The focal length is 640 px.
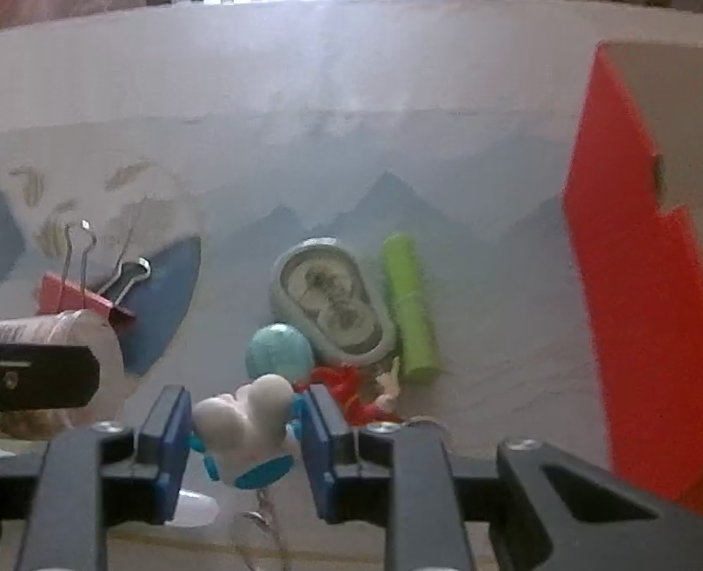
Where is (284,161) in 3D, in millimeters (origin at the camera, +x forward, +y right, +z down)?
(398, -41, -77)

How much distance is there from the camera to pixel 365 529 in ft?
0.825

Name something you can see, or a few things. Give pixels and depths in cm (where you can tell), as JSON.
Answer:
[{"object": "key ring", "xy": [267, 534]}, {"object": "red box", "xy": [653, 282], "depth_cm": 22.9}, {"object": "green tube", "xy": [410, 308], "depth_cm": 30.3}, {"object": "teal ball", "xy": [280, 352], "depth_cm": 28.3}, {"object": "grey-green oval case", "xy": [332, 304], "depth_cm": 30.9}]

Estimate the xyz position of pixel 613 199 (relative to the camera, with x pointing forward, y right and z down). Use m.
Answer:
(0.277, 0.120, -0.037)

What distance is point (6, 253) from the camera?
356 mm

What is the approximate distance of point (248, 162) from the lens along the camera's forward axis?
1.304ft

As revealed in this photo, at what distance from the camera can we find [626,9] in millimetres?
517

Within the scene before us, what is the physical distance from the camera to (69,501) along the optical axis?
0.069m

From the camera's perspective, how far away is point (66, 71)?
1.607ft

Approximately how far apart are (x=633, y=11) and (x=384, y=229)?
1.189 ft

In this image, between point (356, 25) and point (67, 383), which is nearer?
point (67, 383)

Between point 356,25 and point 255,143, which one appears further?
point 356,25

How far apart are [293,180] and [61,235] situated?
14.6 centimetres

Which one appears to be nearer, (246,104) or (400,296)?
(400,296)

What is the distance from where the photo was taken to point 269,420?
0.132m

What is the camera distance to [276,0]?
1.751 feet

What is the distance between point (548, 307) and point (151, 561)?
0.221 metres

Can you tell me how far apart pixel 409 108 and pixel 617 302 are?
8.47 inches
